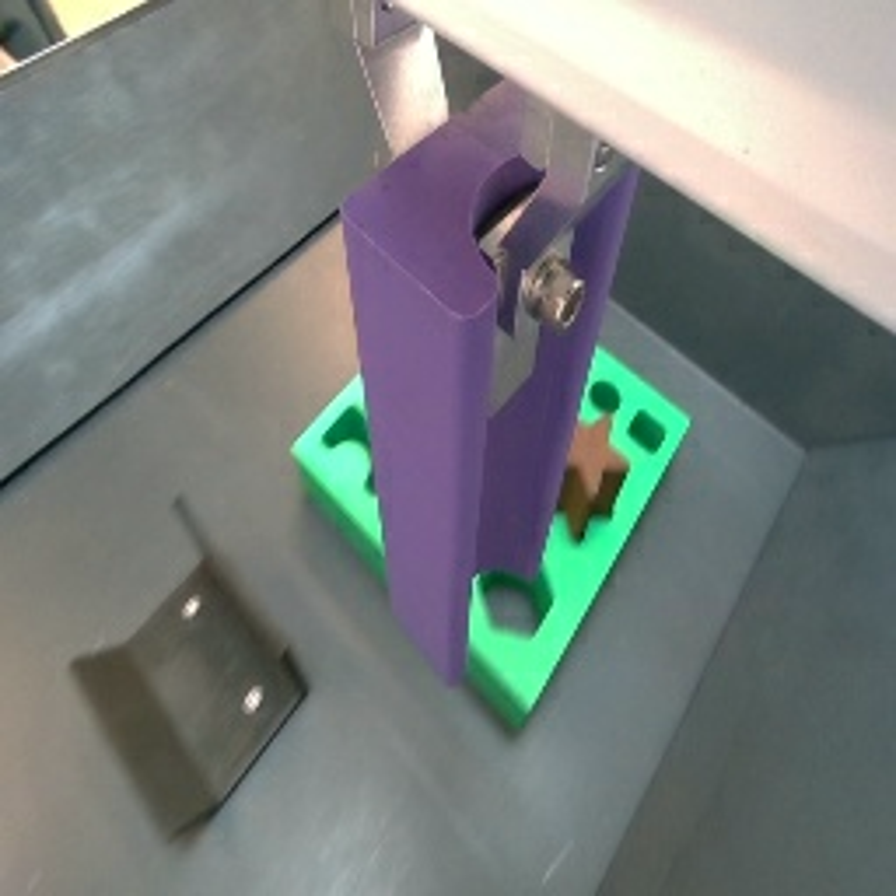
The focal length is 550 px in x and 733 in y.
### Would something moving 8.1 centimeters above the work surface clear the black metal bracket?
Yes

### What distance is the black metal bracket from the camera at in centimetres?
About 38.8 centimeters

